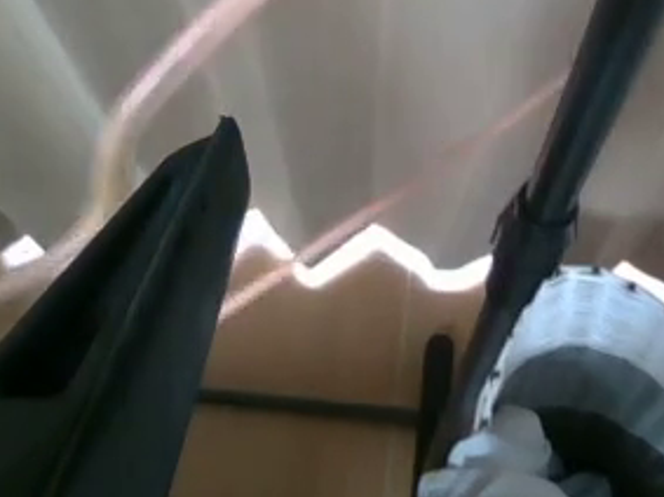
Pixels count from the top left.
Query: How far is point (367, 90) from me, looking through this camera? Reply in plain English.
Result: 0.733 m, roughly.
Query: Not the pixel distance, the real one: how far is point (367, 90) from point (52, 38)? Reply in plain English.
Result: They're about 0.276 m apart.
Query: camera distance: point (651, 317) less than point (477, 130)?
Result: yes
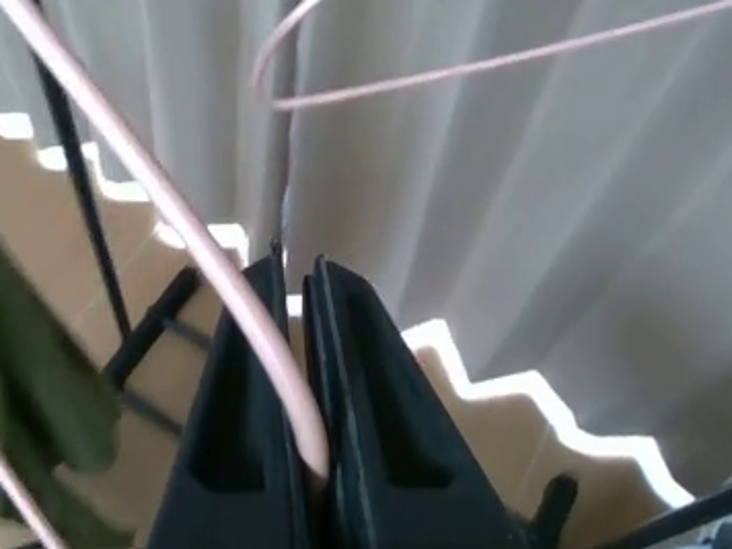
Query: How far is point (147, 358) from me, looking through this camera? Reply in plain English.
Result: 1.099 m, roughly.
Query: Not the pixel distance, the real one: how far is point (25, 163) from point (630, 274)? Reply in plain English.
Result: They're about 1.060 m apart.
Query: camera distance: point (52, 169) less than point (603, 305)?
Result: no
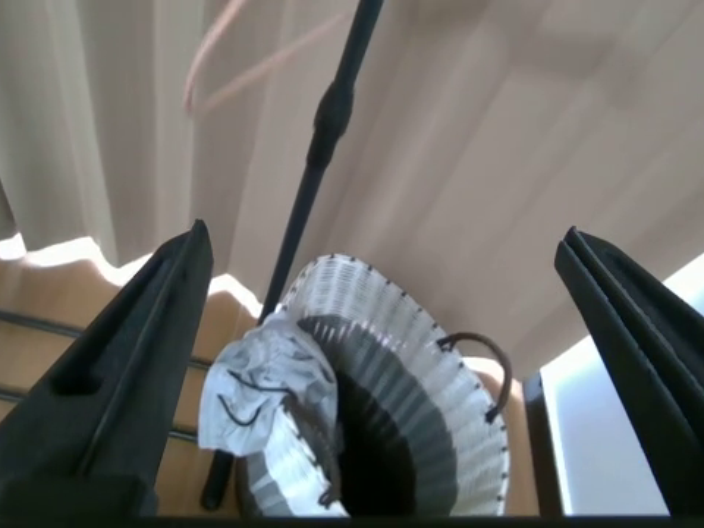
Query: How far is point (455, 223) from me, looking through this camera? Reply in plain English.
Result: 1.002 m, roughly.
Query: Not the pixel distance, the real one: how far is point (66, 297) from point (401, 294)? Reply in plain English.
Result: They're about 0.742 m apart.
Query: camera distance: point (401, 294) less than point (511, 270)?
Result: yes
